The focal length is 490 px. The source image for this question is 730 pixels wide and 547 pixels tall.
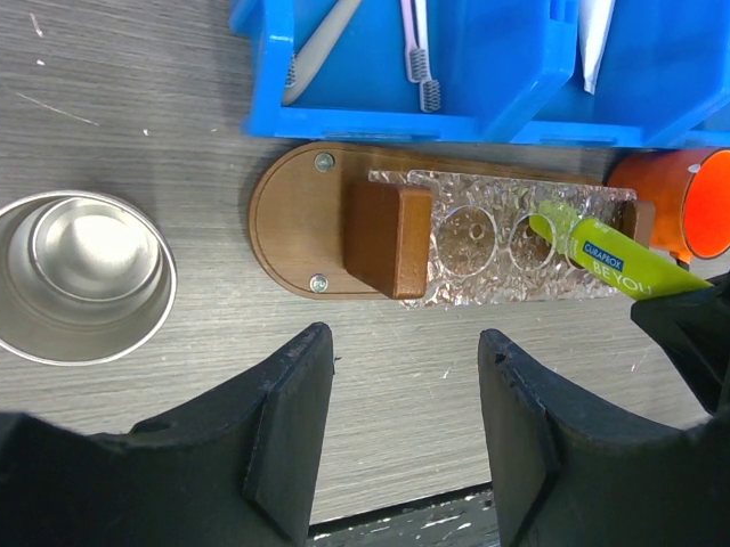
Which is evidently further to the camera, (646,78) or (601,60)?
(601,60)

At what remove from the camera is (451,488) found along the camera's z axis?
43.6cm

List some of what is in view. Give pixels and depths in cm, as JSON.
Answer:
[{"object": "holder", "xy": [476, 239], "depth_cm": 27.9}, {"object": "tube", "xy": [613, 256], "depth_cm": 27.8}, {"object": "steel cup", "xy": [67, 277], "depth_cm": 29.4}, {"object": "tray", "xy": [293, 217], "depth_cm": 30.6}, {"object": "blue bin", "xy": [658, 68], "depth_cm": 34.2}]

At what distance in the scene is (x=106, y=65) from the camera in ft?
0.917

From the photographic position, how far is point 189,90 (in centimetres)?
29.6

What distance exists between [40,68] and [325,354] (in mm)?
243

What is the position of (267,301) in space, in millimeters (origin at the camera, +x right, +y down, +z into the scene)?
(-65, 19, 340)

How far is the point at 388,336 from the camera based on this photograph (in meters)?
0.379

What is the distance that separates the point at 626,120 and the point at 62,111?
381 mm

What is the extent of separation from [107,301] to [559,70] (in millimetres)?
286

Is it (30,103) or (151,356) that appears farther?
(151,356)

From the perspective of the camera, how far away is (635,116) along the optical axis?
0.364 meters

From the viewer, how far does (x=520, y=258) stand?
0.962ft

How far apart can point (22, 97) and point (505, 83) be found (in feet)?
0.845

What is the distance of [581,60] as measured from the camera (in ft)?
1.264

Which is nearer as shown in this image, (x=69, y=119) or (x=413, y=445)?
(x=69, y=119)

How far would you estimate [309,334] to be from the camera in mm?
135

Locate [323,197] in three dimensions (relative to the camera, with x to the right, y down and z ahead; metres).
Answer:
(-0.025, -0.047, 0.310)
